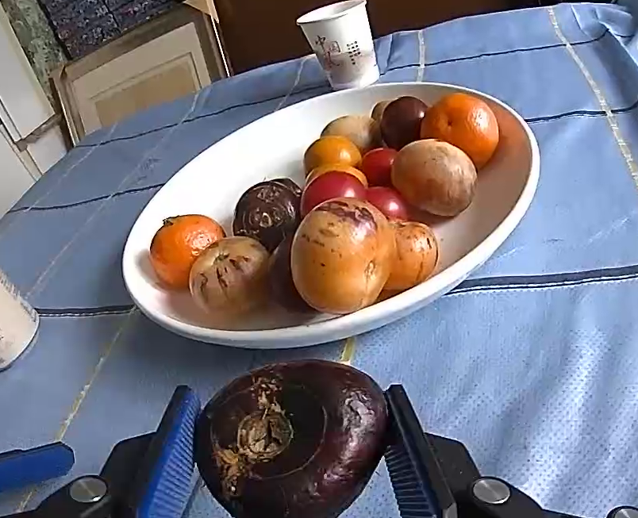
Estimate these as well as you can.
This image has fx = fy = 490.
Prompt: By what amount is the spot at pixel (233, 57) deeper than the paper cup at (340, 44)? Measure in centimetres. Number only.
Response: 88.3

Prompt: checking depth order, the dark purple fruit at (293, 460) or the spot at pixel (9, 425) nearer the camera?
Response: dark purple fruit at (293, 460)

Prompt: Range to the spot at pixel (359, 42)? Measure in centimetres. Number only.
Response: 45.4

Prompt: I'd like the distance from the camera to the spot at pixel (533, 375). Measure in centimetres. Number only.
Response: 18.1

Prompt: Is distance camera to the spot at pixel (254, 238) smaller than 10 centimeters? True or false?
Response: false

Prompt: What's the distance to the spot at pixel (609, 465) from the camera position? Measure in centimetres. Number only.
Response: 14.1

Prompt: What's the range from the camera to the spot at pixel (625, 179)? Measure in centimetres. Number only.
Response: 24.7

